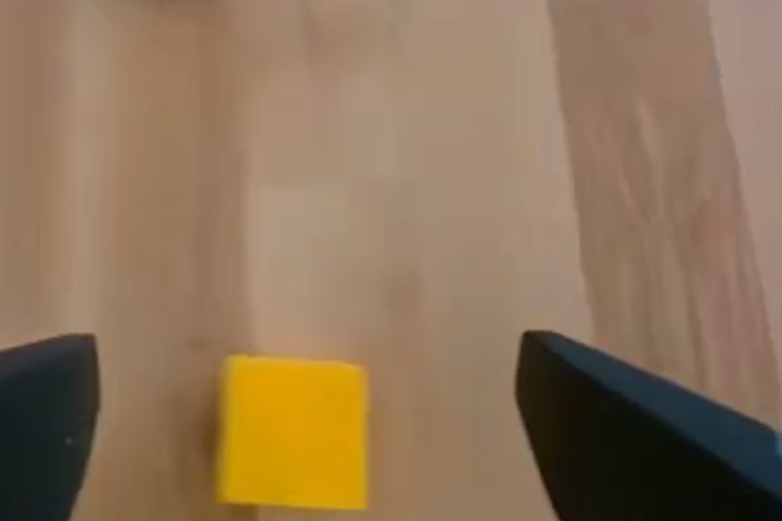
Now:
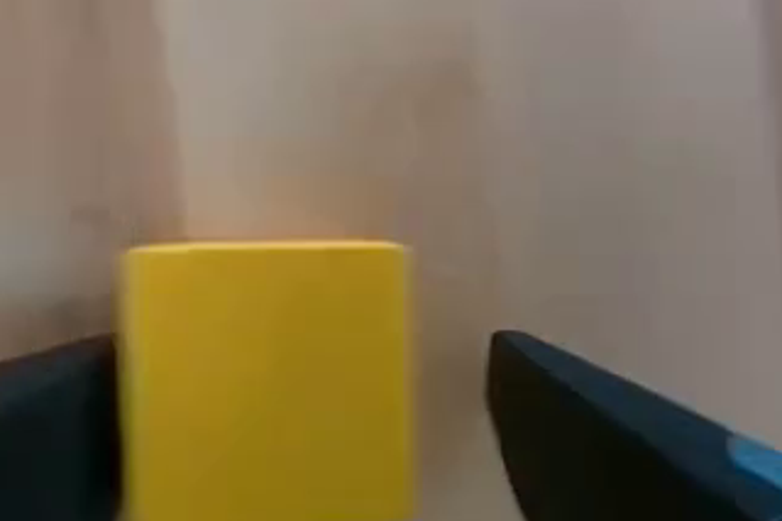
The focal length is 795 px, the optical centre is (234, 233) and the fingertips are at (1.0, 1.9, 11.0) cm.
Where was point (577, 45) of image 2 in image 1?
[475, 274]
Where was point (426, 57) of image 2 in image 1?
[390, 272]
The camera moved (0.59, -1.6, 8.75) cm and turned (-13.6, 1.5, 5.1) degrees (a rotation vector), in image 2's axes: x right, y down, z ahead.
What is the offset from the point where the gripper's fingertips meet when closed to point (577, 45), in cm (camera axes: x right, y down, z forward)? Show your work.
Match in image 1: (475, 274)
Lens distortion: small
With the camera's turn undone = (475, 274) rotated by (13.6, -1.5, -5.1) degrees = (451, 63)
Shift in x = 451 - 577 = -126 px
Pixels from centre = 451 - 234 = 217 px
Depth = (focal length · move right - pixels from centre · move ahead) / shift = (795 · 0.59 - 217 · 8.75) / (-126) = (469.05 - 1898.75) / (-126) = -1429.7 / (-126) = 11.3 cm
Right of the camera = (x - centre x) · depth / focal length = (577 - 234) · 11.3 / 795 = 4.9 cm
Down from the camera = (y - centre y) · depth / focal length = (45 - 233) · 11.3 / 795 = -2.7 cm
Offset = (right, down, depth) - fingertips = (4.9, -2.7, 11.3) - (1.0, 1.9, 11.0) = (3.9, -4.6, 0.3) cm
If I closed now, would that point be between the fingertips? no
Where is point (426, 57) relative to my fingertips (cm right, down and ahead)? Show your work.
Match in image 1: (390, 272)
Lens distortion: small
With the camera's turn undone = (390, 272) rotated by (13.6, -1.5, -5.1) degrees = (366, 69)
Shift in x = 366 - 426 = -60 px
Pixels from centre = 366 - 234 = 132 px
Depth = (focal length · move right - pixels from centre · move ahead) / shift = (795 · 0.59 - 132 · 8.75) / (-60) = (469.05 - 1155) / (-60) = -685.95 / (-60) = 11.4 cm
Right of the camera = (x - centre x) · depth / focal length = (426 - 234) · 11.4 / 795 = 2.8 cm
Down from the camera = (y - centre y) · depth / focal length = (57 - 233) · 11.4 / 795 = -2.5 cm
Offset = (right, down, depth) - fingertips = (2.8, -2.5, 11.4) - (1.0, 1.9, 11.0) = (1.8, -4.4, 0.4) cm
If I closed now, would that point be between the fingertips? no
